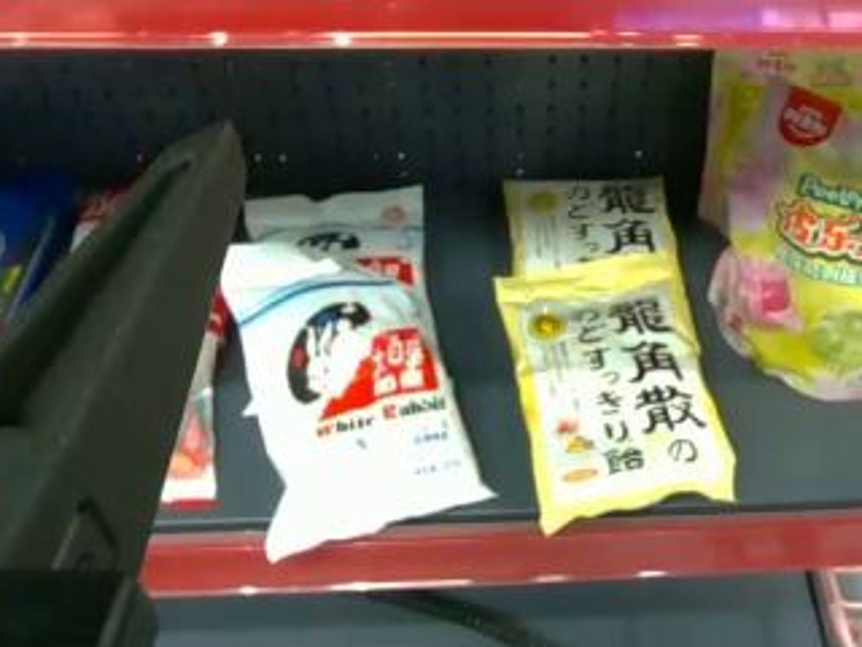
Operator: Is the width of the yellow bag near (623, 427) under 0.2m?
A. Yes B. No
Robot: A. Yes
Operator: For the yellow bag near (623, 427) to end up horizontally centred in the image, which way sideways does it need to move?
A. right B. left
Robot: B. left
